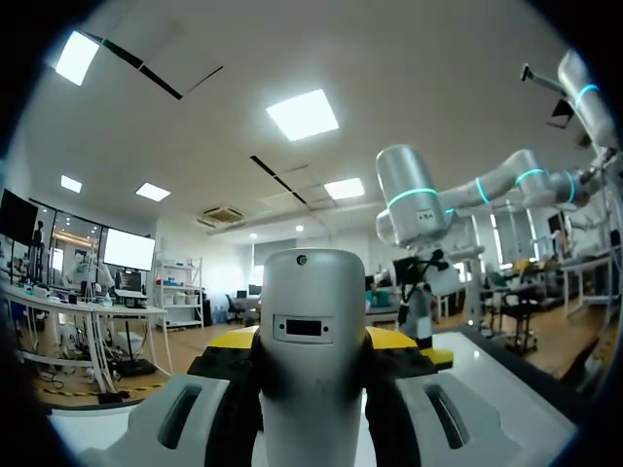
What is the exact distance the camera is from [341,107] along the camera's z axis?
5.841 ft

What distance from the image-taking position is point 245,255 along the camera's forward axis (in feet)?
20.20

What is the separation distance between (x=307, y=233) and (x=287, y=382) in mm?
5418

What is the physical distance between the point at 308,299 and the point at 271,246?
5902 millimetres

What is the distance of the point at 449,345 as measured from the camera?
45.7 centimetres

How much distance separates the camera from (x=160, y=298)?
3350 mm

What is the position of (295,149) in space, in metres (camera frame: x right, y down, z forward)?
(-0.265, -1.156, 2.420)

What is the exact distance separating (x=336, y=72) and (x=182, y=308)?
5.19 meters

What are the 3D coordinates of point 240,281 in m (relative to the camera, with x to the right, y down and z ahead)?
(-2.266, 1.231, 5.830)

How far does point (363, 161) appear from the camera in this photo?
8.985ft

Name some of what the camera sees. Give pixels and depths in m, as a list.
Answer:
- inspection probe (311, 311): 0.076 m

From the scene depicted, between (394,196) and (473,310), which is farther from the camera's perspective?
(473,310)

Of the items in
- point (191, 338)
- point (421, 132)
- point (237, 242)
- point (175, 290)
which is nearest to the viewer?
point (421, 132)

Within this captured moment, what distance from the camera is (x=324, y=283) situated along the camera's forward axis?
79 mm

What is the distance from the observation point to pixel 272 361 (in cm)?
7.6

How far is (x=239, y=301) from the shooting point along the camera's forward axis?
536.8 cm

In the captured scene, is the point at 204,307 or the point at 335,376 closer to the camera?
the point at 335,376

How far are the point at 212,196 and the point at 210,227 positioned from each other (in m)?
1.79
